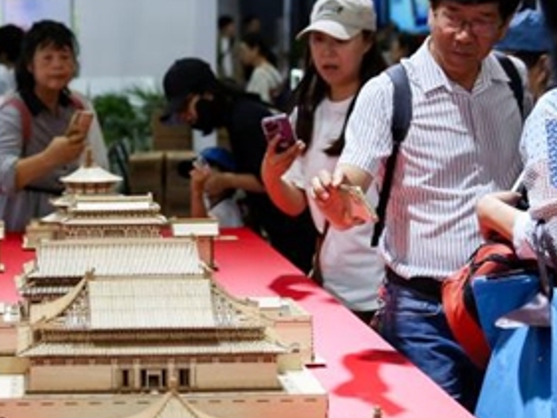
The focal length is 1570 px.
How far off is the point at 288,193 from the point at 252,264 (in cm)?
45

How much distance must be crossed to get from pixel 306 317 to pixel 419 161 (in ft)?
2.48

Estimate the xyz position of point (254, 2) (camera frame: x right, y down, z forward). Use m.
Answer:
(-0.35, -2.92, 22.49)

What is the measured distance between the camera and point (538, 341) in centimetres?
337

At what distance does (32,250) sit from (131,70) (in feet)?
15.4

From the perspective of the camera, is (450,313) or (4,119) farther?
(4,119)

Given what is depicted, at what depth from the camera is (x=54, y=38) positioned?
551 centimetres

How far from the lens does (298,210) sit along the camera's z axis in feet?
15.4

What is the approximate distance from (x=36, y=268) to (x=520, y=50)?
2.16 metres

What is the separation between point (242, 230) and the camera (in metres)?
5.99

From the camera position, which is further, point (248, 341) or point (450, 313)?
point (450, 313)

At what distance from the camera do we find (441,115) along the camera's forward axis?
13.1 feet

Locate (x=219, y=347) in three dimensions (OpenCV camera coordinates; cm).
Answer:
(-11, 25, 288)

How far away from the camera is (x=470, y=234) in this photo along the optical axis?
3944 millimetres

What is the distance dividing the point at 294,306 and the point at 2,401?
0.93 meters

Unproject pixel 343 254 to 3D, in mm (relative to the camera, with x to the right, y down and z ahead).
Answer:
(190, 134, 4649)

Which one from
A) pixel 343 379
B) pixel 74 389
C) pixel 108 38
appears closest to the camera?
pixel 74 389

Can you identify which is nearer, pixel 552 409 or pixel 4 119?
pixel 552 409

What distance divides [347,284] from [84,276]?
166cm

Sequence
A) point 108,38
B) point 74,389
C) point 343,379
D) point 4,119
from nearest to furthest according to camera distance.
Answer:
point 74,389
point 343,379
point 4,119
point 108,38

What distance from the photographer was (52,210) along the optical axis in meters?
5.33

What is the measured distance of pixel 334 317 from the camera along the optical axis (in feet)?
13.5

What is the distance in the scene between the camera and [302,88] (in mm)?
5202
